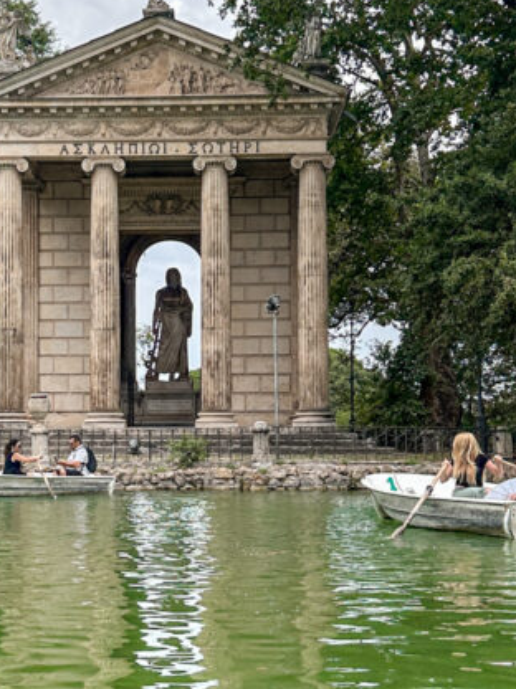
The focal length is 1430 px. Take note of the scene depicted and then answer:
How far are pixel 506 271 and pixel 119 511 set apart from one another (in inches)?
447

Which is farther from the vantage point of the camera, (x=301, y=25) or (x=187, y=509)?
(x=301, y=25)

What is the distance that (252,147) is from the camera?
4437 centimetres

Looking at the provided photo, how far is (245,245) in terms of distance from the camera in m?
48.9

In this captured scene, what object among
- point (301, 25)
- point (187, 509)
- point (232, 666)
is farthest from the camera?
point (301, 25)

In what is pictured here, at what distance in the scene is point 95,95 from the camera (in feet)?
145

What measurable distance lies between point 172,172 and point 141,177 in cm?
140

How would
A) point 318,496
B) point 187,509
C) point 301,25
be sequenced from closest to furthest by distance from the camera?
point 187,509
point 318,496
point 301,25

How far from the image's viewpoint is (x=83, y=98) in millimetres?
43921

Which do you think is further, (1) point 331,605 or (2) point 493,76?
(2) point 493,76

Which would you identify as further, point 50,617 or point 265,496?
point 265,496

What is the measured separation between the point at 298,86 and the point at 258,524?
76.4ft

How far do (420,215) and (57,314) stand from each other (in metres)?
17.2

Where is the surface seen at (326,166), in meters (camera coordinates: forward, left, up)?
(44.74, -2.14, 5.61)

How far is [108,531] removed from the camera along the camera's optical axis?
69.4ft

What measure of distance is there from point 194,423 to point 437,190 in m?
15.0

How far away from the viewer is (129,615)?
11.9 metres

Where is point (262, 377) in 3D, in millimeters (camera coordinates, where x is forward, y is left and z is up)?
(47746, -119, -1083)

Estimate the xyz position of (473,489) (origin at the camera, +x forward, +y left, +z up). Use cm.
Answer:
(2156, -317, -214)

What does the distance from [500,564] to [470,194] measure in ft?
60.8

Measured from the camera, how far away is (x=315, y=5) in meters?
41.1

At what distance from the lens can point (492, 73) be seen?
35.2 m

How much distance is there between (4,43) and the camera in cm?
4624
